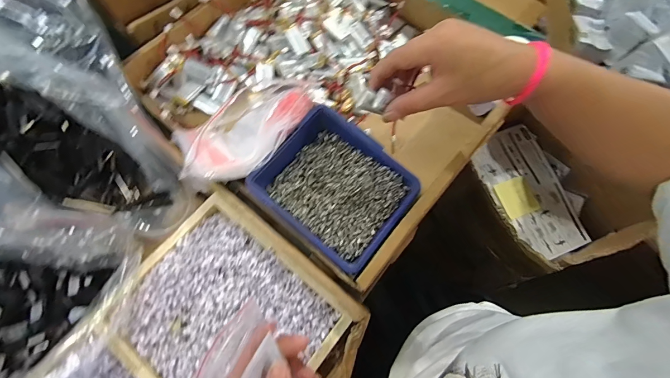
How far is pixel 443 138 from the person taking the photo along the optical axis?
1.332 ft

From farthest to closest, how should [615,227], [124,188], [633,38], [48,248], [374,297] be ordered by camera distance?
[615,227]
[633,38]
[374,297]
[124,188]
[48,248]

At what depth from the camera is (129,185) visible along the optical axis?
14.90 inches

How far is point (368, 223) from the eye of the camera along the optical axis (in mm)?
341

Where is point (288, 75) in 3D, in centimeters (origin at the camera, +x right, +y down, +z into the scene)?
(-5.8, -13.9, 41.2)

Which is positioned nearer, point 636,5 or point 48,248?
point 48,248

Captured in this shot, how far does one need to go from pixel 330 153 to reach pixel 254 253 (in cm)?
13.2

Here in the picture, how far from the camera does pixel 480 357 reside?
0.267m

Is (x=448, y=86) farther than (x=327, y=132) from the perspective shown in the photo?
No

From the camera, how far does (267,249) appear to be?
33.8cm

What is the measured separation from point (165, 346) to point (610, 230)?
2.586ft

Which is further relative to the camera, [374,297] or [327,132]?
[374,297]

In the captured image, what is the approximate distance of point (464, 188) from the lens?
0.580m

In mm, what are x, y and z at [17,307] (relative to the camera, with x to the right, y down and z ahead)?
(-315, 118, 331)

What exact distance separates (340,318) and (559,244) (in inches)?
22.55

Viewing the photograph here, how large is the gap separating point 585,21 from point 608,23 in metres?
0.038

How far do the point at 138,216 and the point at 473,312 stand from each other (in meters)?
0.412

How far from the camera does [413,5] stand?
44.9cm

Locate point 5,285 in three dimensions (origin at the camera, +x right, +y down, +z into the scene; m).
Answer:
(-0.321, 0.094, 0.326)

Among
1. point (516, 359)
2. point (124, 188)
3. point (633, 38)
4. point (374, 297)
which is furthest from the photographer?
point (633, 38)

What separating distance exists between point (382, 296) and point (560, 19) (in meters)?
0.604

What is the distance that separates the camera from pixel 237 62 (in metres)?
0.431

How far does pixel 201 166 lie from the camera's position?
314 mm
